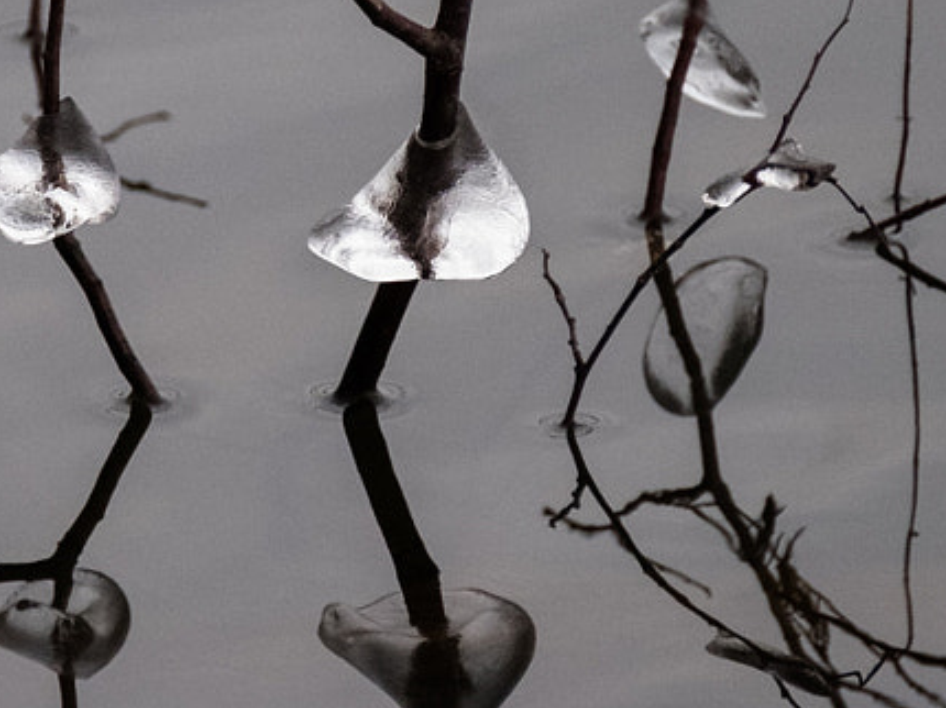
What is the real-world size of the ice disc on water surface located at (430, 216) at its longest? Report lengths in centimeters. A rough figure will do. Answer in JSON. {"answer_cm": 6}
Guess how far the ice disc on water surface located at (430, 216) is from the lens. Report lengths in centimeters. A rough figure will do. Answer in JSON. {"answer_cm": 113}
